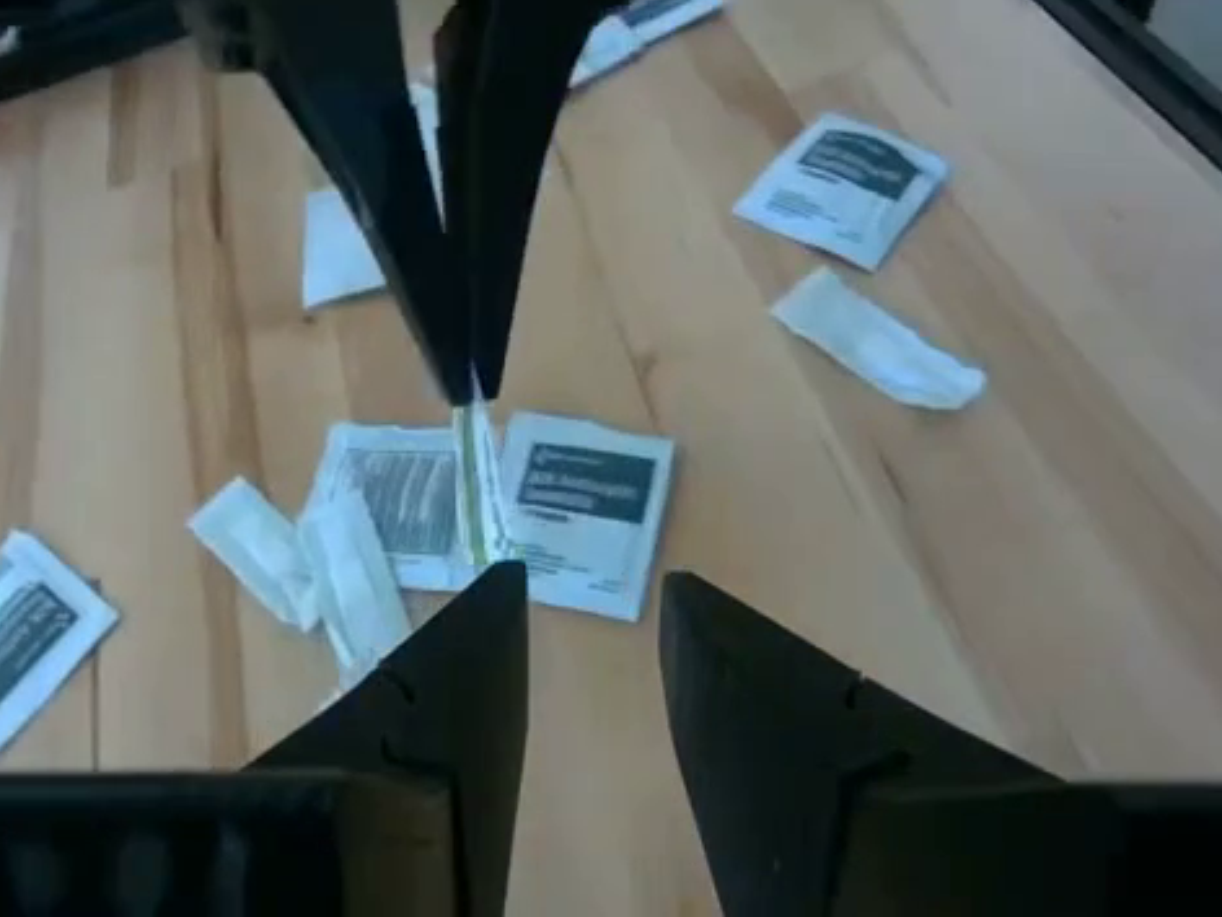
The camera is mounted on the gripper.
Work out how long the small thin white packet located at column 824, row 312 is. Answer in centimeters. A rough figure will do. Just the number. 6
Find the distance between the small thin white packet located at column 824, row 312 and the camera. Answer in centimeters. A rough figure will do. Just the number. 25
